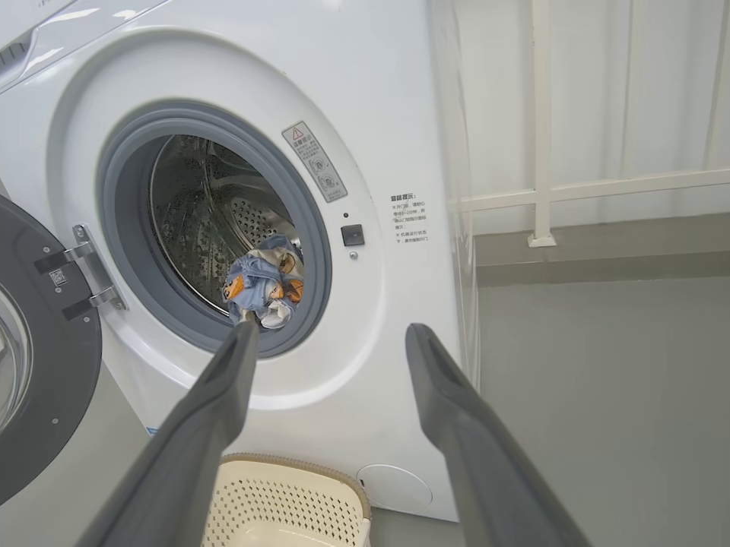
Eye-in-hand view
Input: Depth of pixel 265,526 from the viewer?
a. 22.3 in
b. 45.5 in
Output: a.
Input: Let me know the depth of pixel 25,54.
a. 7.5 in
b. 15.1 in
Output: b.
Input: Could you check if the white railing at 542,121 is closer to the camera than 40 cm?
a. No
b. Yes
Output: a.
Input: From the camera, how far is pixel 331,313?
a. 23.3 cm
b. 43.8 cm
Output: b.
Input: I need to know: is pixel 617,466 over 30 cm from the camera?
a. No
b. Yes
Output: b.
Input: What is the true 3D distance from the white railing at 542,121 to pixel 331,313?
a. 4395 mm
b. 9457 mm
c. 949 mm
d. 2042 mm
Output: c.
